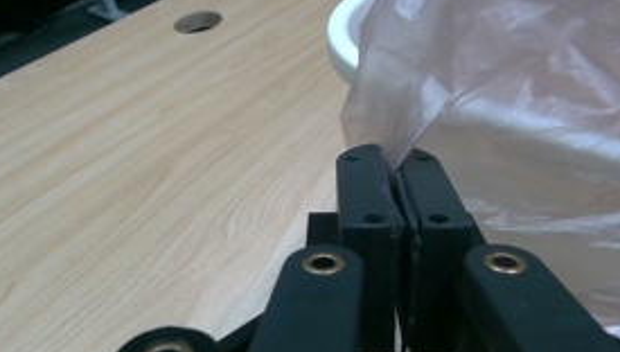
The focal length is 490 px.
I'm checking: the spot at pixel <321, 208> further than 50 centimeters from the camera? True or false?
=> False.
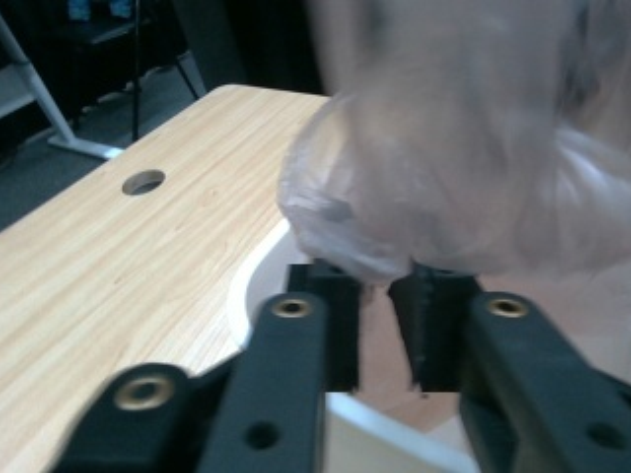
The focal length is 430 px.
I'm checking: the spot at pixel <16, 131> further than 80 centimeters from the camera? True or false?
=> True.
